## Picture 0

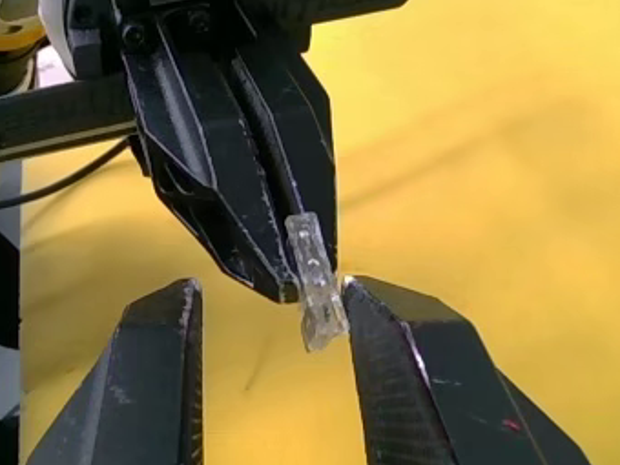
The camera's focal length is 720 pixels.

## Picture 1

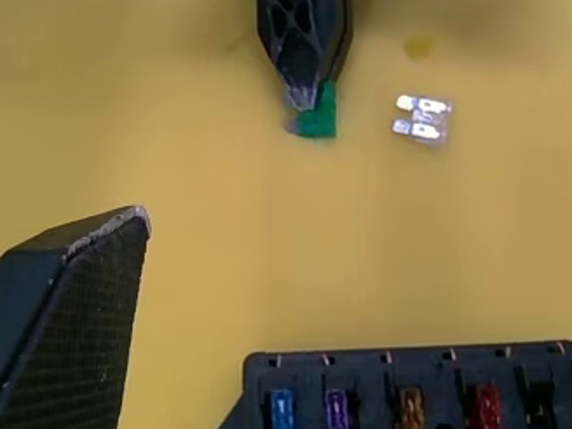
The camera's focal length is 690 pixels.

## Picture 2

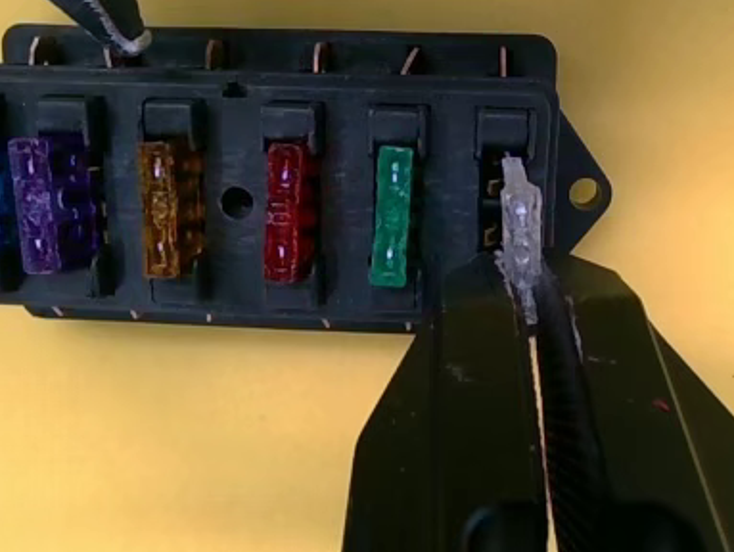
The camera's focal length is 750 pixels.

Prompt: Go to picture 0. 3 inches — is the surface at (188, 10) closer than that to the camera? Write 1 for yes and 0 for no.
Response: 0

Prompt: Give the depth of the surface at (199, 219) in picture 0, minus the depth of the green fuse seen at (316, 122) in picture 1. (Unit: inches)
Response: -4 inches

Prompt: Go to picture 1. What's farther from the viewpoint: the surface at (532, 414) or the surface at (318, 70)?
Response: The surface at (318, 70)

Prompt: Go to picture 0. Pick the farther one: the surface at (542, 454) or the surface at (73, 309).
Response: The surface at (73, 309)

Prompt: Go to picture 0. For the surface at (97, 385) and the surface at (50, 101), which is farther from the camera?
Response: The surface at (50, 101)

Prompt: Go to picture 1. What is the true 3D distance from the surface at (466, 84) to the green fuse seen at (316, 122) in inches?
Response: 2 inches

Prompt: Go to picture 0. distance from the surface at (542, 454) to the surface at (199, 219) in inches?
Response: 3 inches

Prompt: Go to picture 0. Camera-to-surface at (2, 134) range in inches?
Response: 6 inches

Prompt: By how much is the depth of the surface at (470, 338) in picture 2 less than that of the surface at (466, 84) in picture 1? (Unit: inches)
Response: 6 inches

